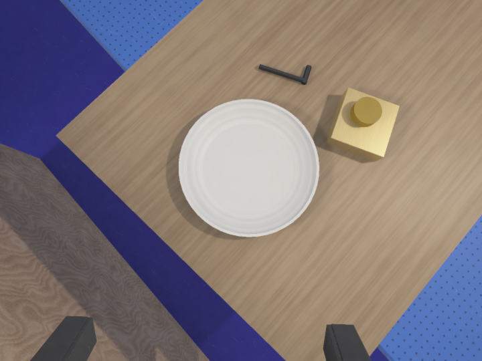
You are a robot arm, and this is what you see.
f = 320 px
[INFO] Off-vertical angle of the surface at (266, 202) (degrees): 90
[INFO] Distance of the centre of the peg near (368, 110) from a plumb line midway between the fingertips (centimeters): 23.3
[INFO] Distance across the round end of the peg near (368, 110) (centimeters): 3.2
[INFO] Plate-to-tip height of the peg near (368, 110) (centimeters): 1.2
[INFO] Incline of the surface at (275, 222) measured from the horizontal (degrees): 31
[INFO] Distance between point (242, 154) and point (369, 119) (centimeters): 14.8
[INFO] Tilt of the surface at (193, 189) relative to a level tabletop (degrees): 29
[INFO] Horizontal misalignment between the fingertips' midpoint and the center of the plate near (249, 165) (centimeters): 11.2
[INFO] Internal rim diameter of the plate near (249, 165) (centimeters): 15.4
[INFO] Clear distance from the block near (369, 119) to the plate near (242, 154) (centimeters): 1.9
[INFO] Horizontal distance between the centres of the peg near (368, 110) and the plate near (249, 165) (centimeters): 14.7
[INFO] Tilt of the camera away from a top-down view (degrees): 9
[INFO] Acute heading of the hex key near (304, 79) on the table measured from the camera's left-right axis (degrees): 18
